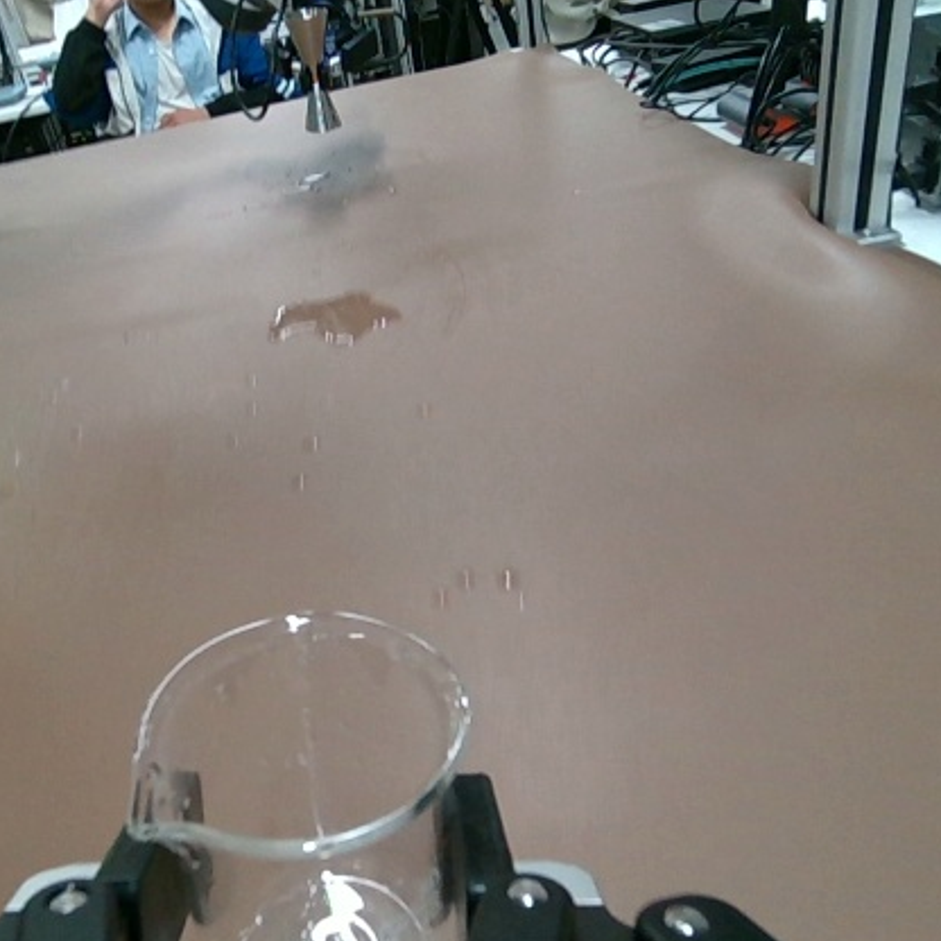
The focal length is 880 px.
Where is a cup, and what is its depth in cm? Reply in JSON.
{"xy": [301, 740], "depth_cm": 16.6}
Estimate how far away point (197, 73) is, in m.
2.299
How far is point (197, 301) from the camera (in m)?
0.794
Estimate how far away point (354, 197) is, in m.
0.997
